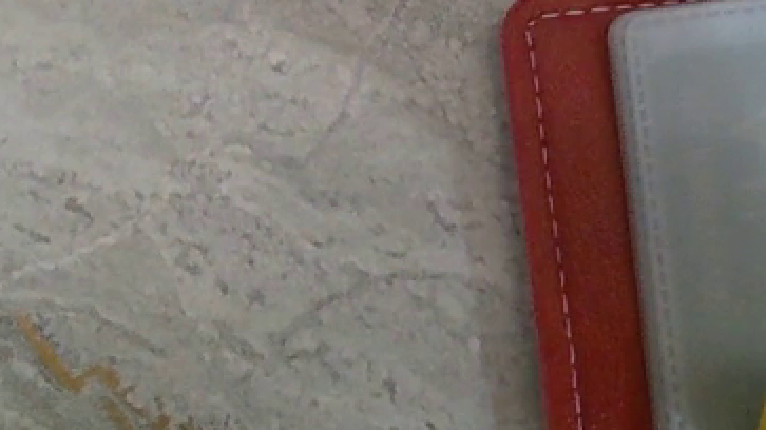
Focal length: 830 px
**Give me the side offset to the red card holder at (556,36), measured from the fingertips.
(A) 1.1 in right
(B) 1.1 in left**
(A)

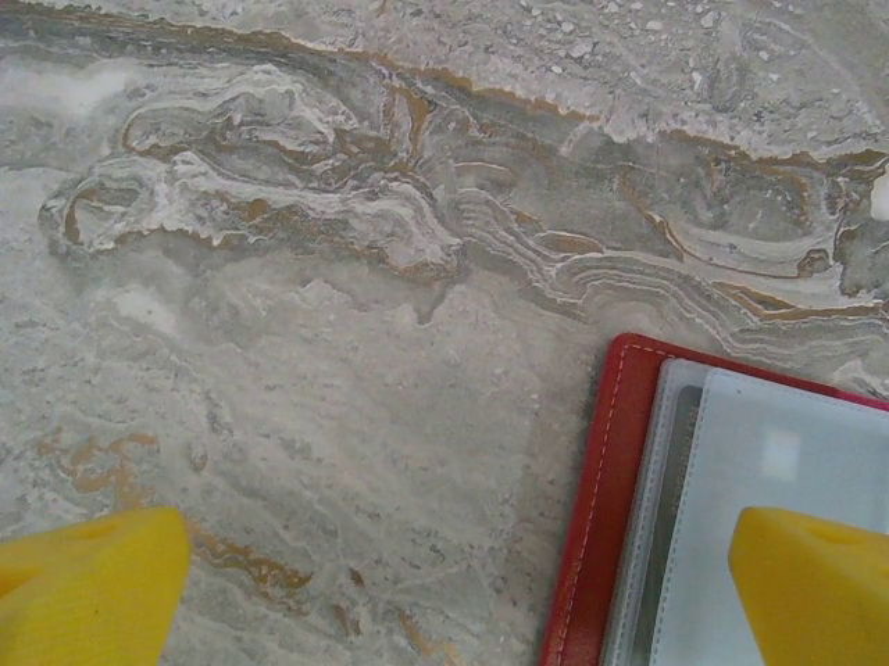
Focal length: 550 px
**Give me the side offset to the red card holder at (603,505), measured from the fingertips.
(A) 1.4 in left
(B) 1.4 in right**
(B)

